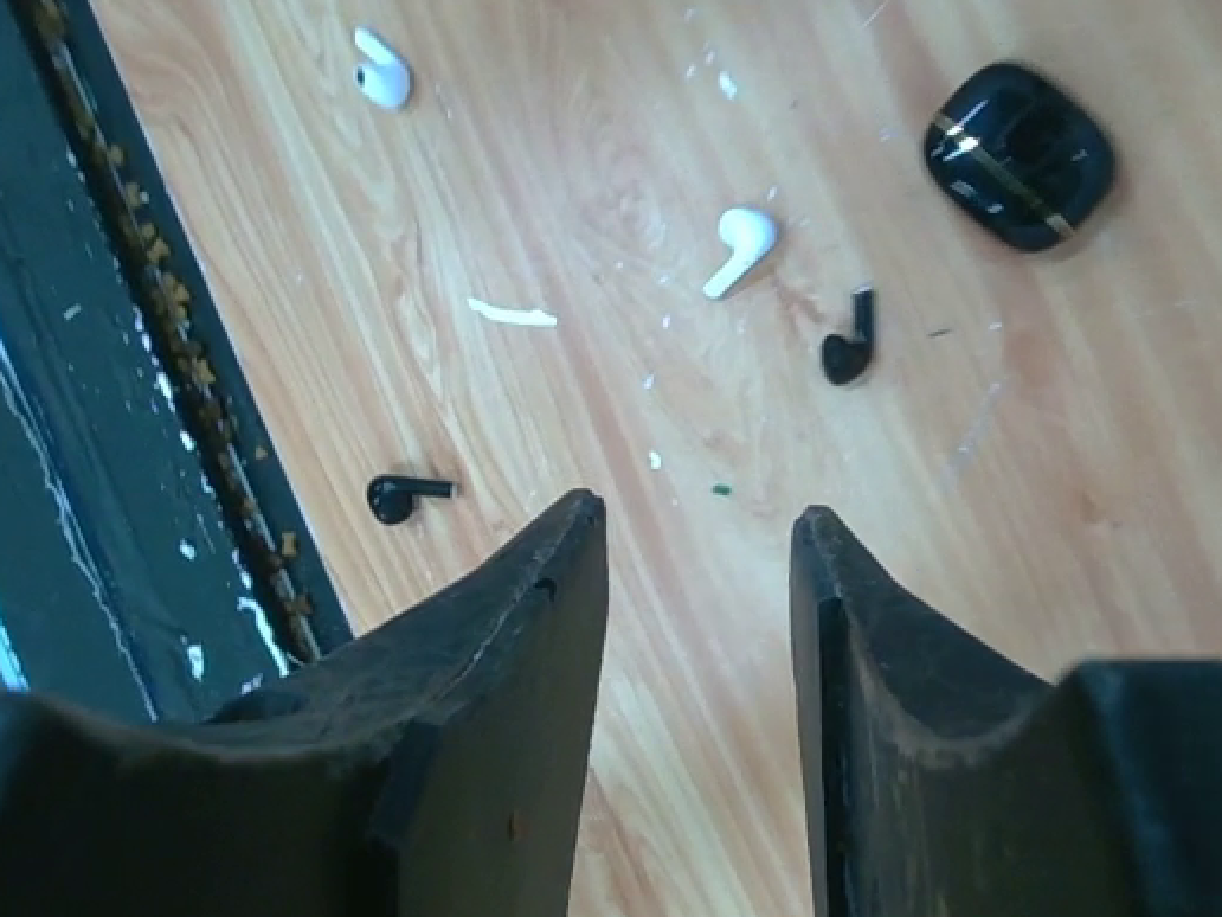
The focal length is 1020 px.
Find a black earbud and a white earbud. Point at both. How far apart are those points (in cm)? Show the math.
Black earbud: at (846, 349), depth ≈ 32.2 cm
White earbud: at (749, 231), depth ≈ 32.3 cm
Offset across the image ≈ 4.9 cm
Depth offset = 32.3 - 32.2 = 0.1 cm
Total distance = sqrt(offset across the image^2 + depth offset^2) = sqrt(4.9^2 + 0.1^2) = 4.9 cm
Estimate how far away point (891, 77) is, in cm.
31.9
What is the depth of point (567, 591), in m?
0.121
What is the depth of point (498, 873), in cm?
9.2
